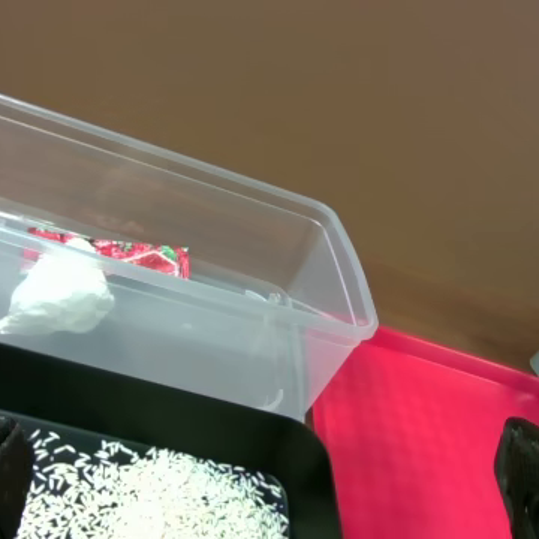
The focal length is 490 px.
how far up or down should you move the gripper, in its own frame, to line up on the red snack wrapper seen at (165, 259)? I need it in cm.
10.4 cm down.
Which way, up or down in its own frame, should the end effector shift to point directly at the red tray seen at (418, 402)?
Down.
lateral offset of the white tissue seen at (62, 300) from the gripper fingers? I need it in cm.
10.7 cm to the left.
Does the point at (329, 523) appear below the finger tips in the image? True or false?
True.
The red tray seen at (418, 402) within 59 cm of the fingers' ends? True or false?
True.
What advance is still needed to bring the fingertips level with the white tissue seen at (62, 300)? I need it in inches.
6.0 in.
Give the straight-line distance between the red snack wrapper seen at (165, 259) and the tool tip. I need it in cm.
33.9 cm.
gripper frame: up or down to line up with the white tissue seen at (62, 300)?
Down.
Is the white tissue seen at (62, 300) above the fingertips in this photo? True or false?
True.
